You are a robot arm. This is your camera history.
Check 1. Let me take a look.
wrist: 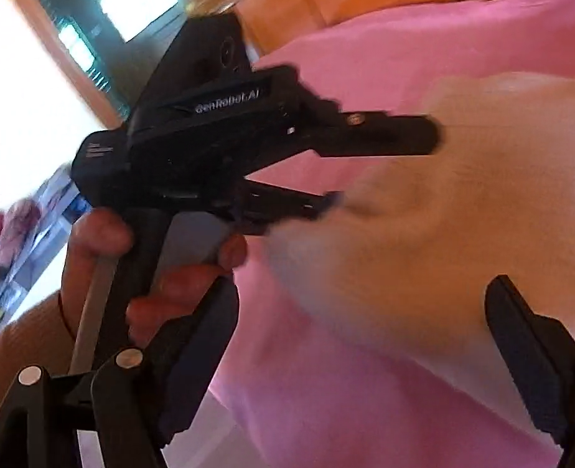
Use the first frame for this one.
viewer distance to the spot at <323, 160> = 38.1 centimetres
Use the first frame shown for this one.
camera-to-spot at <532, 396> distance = 7.3 centimetres
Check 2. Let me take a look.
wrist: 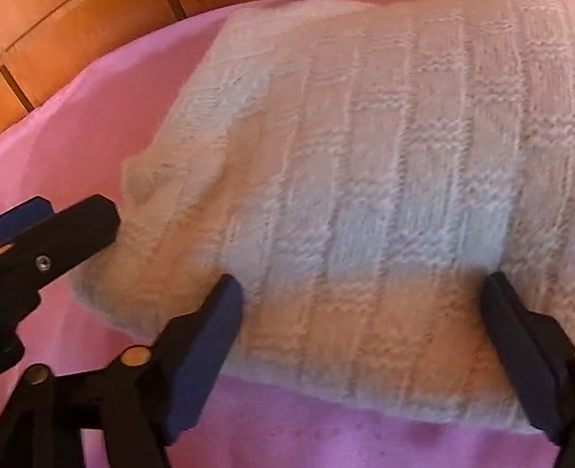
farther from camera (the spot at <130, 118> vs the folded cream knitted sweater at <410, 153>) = the spot at <130, 118>
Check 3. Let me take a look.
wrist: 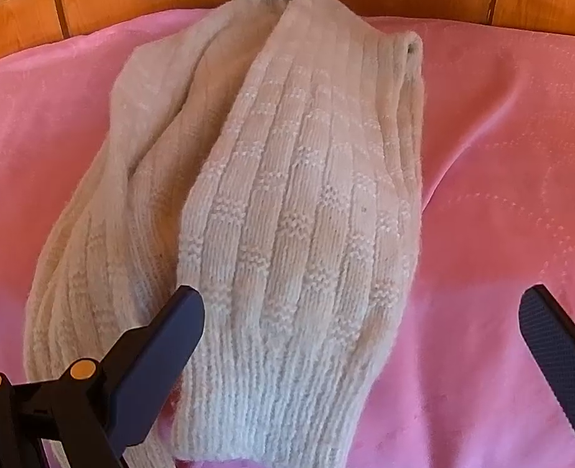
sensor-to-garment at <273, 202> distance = 15.5 centimetres
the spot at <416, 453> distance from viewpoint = 14.7 centimetres
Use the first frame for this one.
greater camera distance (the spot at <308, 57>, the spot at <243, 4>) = the spot at <243, 4>
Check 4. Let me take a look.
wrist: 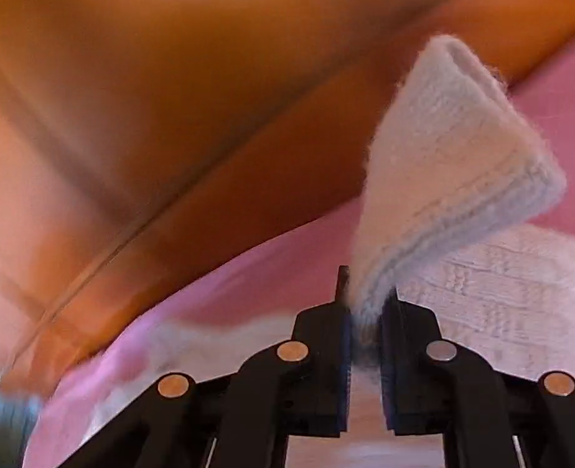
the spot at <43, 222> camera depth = 52.4 centimetres
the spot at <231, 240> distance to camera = 53.8 centimetres
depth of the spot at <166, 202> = 49.8 centimetres
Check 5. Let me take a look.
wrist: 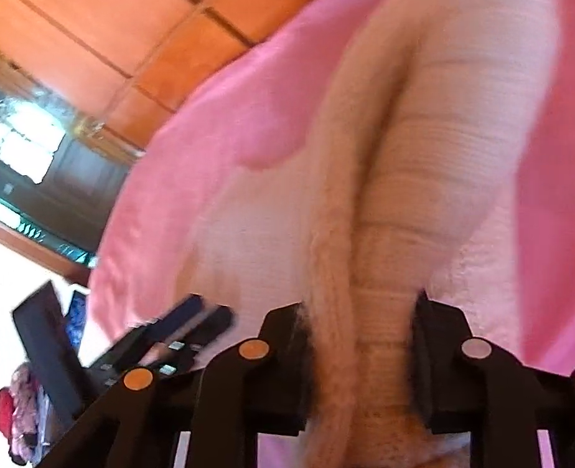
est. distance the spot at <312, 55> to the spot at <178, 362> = 40.1 centimetres
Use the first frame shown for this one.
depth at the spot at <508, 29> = 33.8 centimetres
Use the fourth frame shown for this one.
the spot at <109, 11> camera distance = 33.8 centimetres
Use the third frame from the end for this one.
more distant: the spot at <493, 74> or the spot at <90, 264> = the spot at <493, 74>
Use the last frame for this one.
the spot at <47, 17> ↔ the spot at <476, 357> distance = 102.4 centimetres
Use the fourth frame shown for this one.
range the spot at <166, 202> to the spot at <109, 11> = 25.5 centimetres
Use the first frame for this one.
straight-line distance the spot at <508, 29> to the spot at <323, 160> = 26.9 centimetres
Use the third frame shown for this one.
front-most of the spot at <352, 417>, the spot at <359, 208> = the spot at <352, 417>
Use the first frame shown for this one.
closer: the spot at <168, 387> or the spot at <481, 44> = the spot at <168, 387>
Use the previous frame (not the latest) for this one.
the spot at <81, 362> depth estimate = 77.0 centimetres
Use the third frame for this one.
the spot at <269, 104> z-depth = 19.2 centimetres
